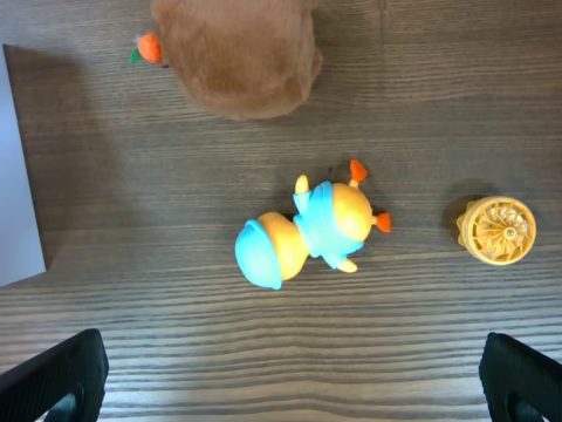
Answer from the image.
1. Nudging the yellow toy at <495, 223> so it sits nearer the image's vertical centre line means moving it which way, right or left?
left
2. If you cut the photo vertically between the yellow toy at <495, 223> and the brown plush toy at <244, 58>, would the brown plush toy at <244, 58> be on the right-hand piece?
no
